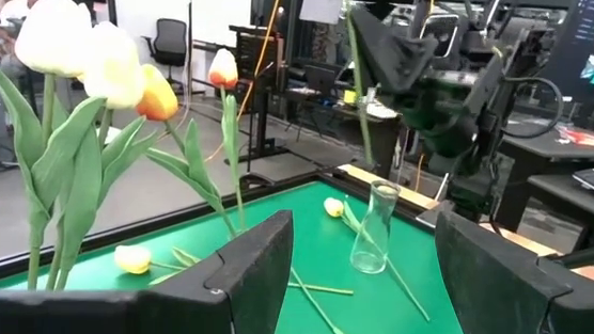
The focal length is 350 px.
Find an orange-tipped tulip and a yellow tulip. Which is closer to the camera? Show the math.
Orange-tipped tulip: at (158, 106), depth ≈ 24.7 cm
Yellow tulip: at (131, 255), depth ≈ 46.5 cm
Comparison: 24.7 < 46.5
Closer to the camera: orange-tipped tulip
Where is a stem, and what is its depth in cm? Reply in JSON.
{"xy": [108, 111], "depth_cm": 21.8}
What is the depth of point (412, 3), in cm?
317.3
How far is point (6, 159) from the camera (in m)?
2.39
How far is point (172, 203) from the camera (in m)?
2.28
